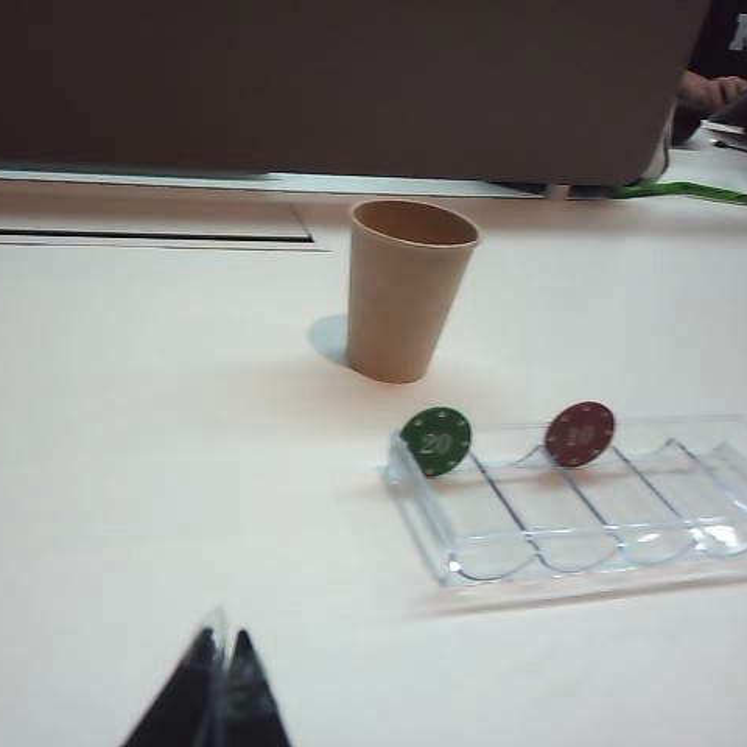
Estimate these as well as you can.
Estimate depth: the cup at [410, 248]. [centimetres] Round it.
37 cm
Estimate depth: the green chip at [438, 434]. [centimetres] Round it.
34 cm
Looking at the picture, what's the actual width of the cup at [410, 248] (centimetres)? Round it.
6 cm
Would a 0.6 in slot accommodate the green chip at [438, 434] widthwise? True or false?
false
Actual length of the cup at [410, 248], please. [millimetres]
108 mm
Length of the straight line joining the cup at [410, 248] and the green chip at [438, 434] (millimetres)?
100 mm
